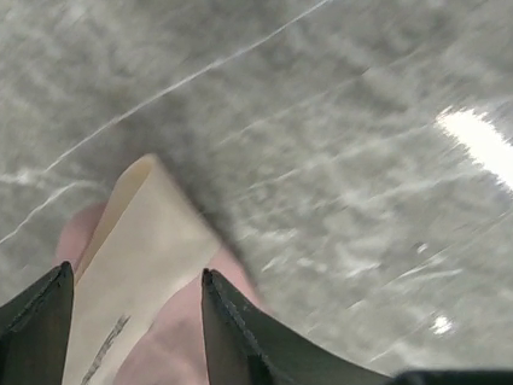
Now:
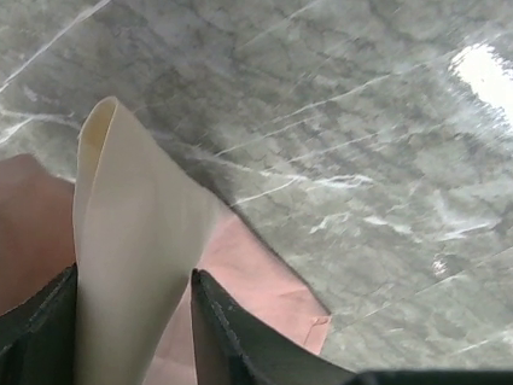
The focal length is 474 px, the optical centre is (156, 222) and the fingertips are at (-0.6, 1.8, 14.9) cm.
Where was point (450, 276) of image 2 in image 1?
[356, 303]
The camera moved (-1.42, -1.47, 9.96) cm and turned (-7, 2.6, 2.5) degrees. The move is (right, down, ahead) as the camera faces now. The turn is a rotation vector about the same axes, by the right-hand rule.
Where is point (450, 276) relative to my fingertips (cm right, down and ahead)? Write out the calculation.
In image 1: (356, 303)
Lens distortion: small
Corrected for the turn = (356, 303) rotated by (7, -2.6, -2.5) degrees = (331, 235)
Parallax in x = 331 - 450 = -119 px
Pixels from centre = 331 - 156 = 175 px
Depth = (focal length · move right - pixels from centre · move ahead) / parallax = (474 · (-1.42) - 175 · 9.96) / (-119) = (-673.08 - 1743) / (-119) = -2416.08 / (-119) = 20.3 cm
Right of the camera ≈ 12.8 cm
Down from the camera ≈ 2.4 cm
From the fingertips = (right, down, depth) - fingertips = (12.8, 2.4, 20.3) - (-0.6, 1.8, 14.9) = (13.4, 0.6, 5.4) cm
Between the fingers? no
